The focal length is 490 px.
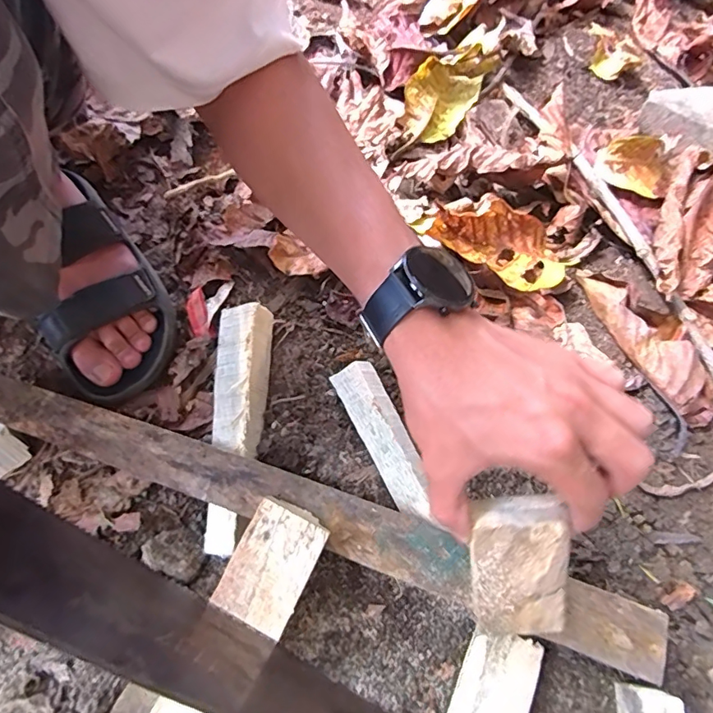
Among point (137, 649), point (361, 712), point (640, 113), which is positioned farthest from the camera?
point (640, 113)

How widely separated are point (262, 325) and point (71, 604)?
0.263 m

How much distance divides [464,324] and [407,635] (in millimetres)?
249

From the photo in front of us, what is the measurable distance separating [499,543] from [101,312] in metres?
0.369

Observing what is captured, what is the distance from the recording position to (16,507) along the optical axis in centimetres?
31.3

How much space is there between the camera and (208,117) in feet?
1.089

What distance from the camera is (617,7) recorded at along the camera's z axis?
0.750m

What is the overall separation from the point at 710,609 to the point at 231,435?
402 millimetres

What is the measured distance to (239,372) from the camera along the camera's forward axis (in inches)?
16.85

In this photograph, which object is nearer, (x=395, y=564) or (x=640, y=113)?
(x=395, y=564)

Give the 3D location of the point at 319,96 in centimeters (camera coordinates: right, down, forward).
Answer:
(-2.3, -16.0, 30.0)

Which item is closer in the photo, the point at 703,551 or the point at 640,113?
the point at 703,551

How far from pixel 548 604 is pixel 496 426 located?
0.144 metres

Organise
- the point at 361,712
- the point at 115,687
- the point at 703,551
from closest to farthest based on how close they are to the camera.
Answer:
the point at 361,712
the point at 115,687
the point at 703,551

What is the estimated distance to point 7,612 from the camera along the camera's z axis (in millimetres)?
226

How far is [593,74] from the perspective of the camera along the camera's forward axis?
66.6 cm

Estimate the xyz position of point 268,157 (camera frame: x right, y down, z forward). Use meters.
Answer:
(-0.054, -0.122, 0.298)

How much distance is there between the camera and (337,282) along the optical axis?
497 mm

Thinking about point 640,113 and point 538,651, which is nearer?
point 538,651

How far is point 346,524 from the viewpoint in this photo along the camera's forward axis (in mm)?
361

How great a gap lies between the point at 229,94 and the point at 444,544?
339mm

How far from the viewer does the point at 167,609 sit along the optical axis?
0.289 meters

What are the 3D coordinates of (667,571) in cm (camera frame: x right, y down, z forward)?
(25.2, 17.4, 39.5)
